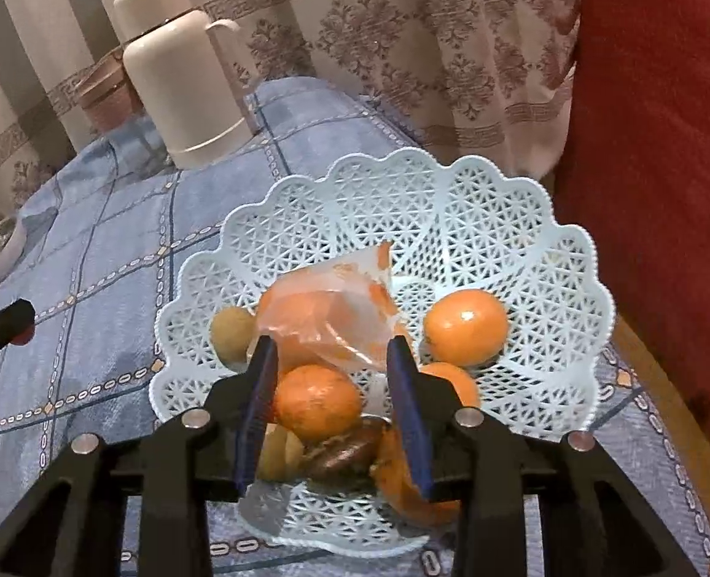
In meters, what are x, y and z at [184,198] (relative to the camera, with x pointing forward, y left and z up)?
(0.356, 0.177, 0.091)

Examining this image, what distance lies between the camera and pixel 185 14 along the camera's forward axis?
0.310 m

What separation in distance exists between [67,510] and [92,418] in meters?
0.217

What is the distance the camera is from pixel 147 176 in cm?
44.7

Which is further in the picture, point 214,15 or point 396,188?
point 214,15

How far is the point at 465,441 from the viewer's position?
0.251ft

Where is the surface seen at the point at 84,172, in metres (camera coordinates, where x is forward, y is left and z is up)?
(0.484, 0.445, 0.181)

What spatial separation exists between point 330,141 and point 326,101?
0.426ft

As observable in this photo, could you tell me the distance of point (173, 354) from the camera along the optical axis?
0.173 metres

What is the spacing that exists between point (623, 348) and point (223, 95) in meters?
1.063

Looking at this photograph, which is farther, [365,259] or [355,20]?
[355,20]

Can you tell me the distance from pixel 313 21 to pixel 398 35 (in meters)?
0.186

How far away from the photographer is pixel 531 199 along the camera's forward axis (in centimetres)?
18.0

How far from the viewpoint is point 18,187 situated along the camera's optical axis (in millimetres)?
487

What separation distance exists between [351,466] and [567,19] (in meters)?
1.003

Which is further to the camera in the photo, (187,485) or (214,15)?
(214,15)

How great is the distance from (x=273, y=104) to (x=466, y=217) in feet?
1.260

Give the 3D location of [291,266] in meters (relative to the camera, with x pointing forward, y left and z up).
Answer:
(0.237, 0.040, 0.014)

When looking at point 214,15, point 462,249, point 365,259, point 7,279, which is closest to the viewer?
point 365,259

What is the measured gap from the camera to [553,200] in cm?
100.3

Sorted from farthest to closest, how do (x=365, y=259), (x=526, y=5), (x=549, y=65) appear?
(x=549, y=65), (x=526, y=5), (x=365, y=259)

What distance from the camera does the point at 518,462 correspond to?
67 millimetres

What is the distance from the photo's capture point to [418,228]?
0.234 metres
